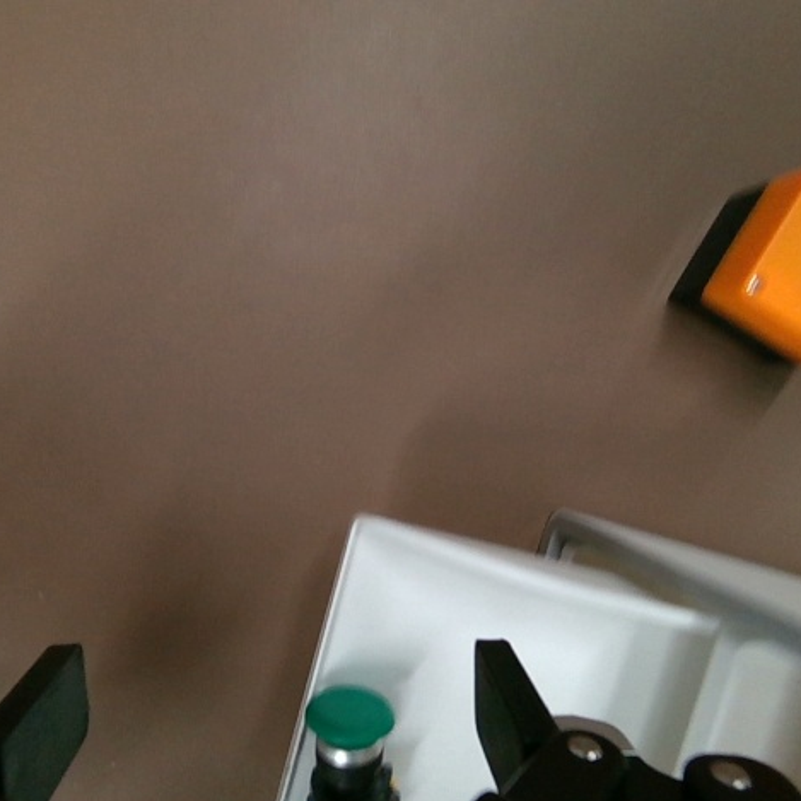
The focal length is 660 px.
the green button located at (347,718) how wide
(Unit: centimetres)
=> around 3.7 cm
